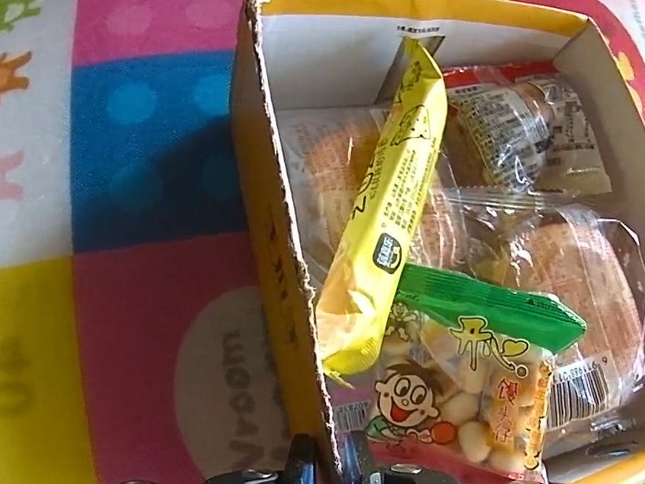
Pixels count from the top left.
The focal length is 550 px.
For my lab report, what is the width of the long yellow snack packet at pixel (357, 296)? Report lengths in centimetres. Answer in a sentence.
Measured across, the long yellow snack packet at pixel (357, 296) comes to 2 cm.

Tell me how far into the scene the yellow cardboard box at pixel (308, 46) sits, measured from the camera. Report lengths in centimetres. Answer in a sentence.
The camera sees the yellow cardboard box at pixel (308, 46) at a depth of 19 cm.

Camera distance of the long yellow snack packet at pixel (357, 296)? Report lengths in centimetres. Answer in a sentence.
The distance between the lens and the long yellow snack packet at pixel (357, 296) is 16 cm.

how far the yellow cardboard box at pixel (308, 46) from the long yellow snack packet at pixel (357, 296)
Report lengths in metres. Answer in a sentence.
The distance from the yellow cardboard box at pixel (308, 46) to the long yellow snack packet at pixel (357, 296) is 0.10 m.

